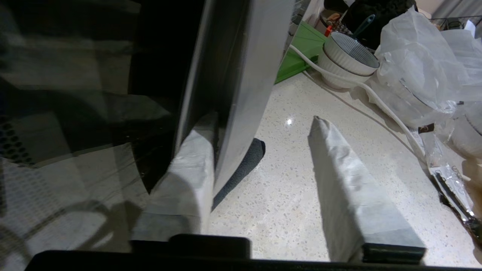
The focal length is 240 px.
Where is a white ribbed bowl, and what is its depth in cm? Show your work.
Position in the image: (337, 44)
Endpoints: (328, 38), (374, 71)
Size in the image = sqrt((374 - 328)^2 + (71 - 38)^2) = 57 px
Actual size: about 10.3 cm
Distance from the camera = focal length * actual size / size in the image = 240 * 10.3 / 57 = 43.4 cm
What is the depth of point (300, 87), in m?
0.470
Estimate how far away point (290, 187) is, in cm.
31.4
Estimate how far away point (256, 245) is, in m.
0.250
